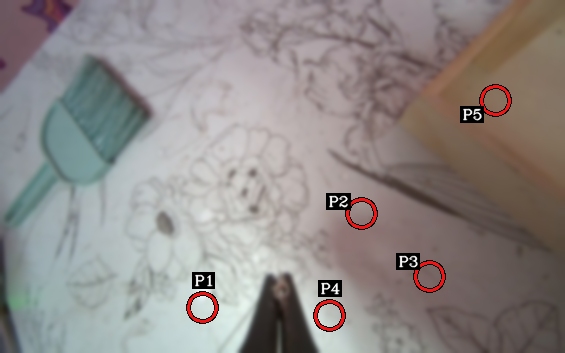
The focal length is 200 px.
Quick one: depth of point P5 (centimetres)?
Point P5 sits about 13.9 cm away.
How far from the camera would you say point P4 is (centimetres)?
Depth: 13.9 cm.
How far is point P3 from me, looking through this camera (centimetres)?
Roughly 13.1 cm from the viewpoint.
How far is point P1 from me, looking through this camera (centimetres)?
The camera is 16.0 cm from point P1.
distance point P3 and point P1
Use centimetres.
About 16.7 cm.
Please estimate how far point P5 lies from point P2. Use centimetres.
Straight line: 11.8 cm.
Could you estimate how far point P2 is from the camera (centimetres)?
14.7 cm, roughly.
